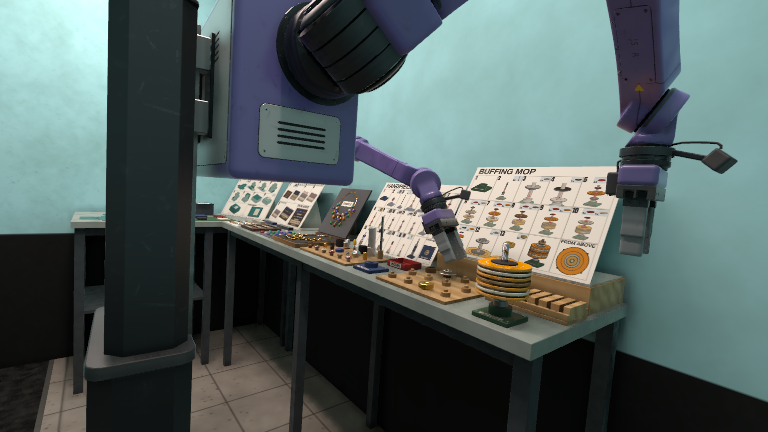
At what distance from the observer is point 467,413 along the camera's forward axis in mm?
1239

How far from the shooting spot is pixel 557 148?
1.007 meters

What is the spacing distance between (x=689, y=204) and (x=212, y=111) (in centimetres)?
94.9

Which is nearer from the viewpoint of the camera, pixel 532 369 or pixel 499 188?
pixel 532 369

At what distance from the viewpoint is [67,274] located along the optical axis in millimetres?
1992

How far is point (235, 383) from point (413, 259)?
133.5 centimetres

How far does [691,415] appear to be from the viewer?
77.8 cm

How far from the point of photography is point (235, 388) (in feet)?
6.011

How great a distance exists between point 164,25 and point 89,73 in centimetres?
213.0

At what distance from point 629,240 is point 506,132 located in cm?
66.1

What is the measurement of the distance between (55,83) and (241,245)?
52.45 inches

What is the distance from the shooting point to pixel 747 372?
71.2cm

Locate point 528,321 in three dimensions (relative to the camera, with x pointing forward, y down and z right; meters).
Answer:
(0.694, 0.203, 0.278)

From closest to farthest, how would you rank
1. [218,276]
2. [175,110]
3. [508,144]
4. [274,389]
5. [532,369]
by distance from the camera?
[175,110]
[532,369]
[508,144]
[274,389]
[218,276]

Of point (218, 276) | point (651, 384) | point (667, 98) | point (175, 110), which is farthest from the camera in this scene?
point (218, 276)

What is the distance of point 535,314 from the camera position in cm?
72.9

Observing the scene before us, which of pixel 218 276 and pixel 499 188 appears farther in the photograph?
pixel 218 276

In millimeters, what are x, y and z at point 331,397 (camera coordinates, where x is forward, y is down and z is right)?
(1811, 910, -263)

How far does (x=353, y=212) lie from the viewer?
1.607 metres

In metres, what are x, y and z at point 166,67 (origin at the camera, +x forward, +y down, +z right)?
(0.423, -0.174, -0.255)

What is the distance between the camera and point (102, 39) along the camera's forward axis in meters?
1.987

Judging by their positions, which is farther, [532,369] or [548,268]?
[548,268]

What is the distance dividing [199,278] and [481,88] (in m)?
2.149
